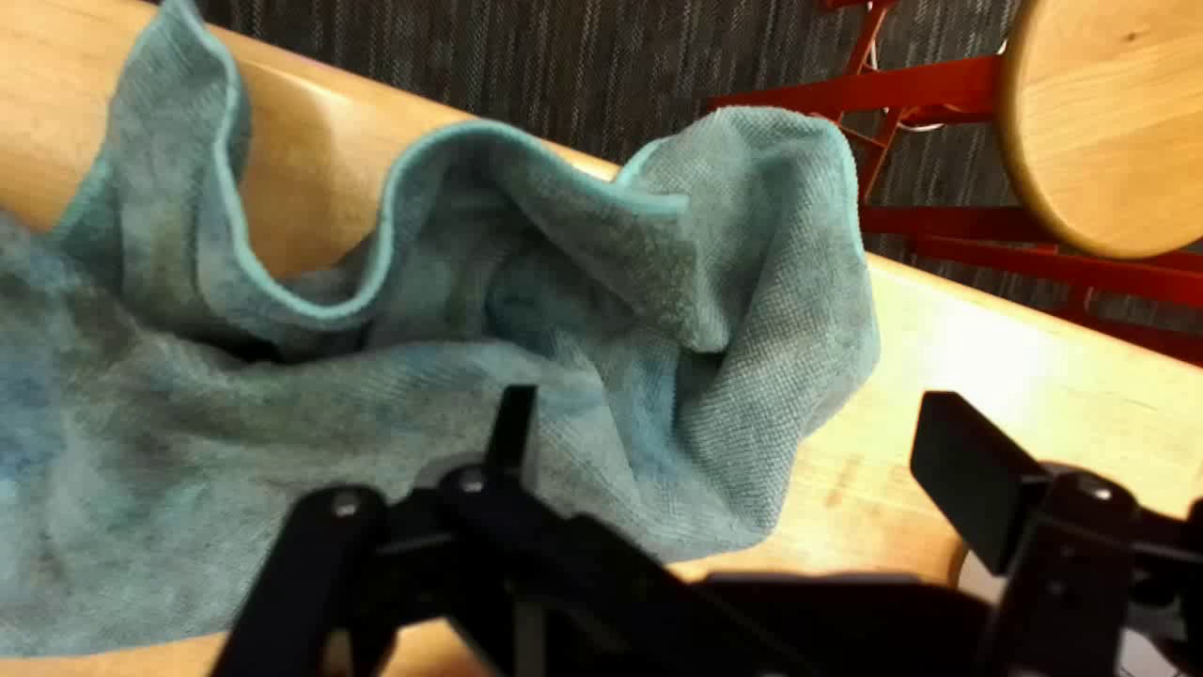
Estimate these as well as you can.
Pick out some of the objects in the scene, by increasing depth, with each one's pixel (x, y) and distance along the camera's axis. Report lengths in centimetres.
teal cloth towel: [680, 322]; 21.1 cm
red stool: [1016, 240]; 80.9 cm

